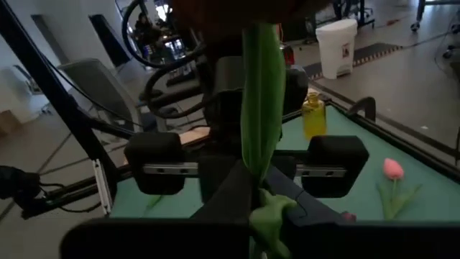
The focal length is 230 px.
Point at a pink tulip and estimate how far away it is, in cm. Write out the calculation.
Position in the image: (393, 171)
Edge pixels: (393, 160), (393, 179)
Size in the image = 179 − 160 = 19 px
True size ≈ 4.0 cm
Distance = focal length × true size ÷ size in the image = 230 × 4.0 ÷ 19 = 48.4 cm
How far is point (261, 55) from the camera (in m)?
0.082
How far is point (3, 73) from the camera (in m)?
4.374
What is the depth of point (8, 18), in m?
0.477
